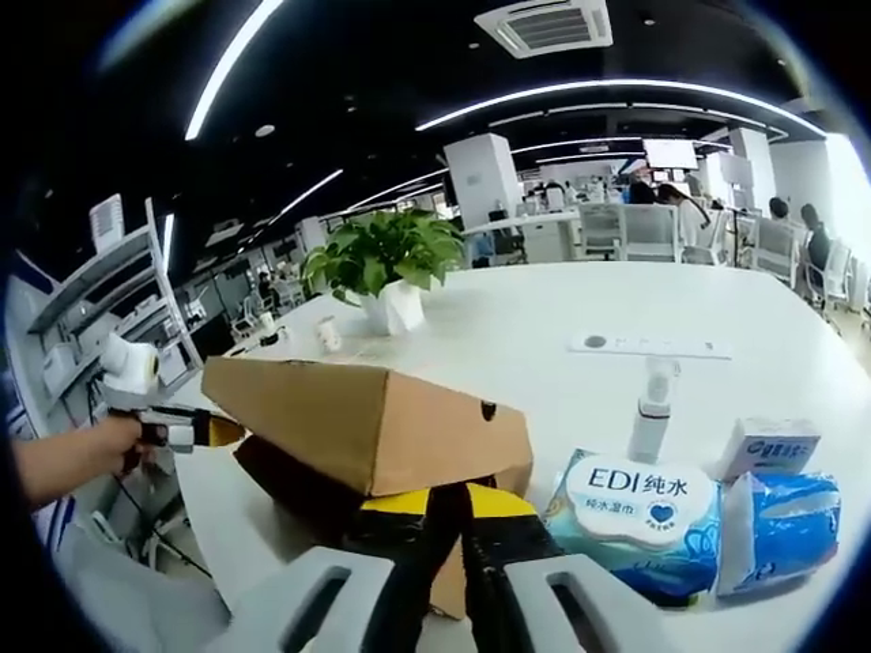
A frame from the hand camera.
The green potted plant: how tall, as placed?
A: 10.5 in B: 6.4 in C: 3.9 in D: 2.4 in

A: 10.5 in

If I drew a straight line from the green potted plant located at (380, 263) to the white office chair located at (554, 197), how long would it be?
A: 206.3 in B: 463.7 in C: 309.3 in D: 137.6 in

A: 206.3 in

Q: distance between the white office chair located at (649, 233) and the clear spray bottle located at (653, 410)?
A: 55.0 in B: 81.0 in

B: 81.0 in

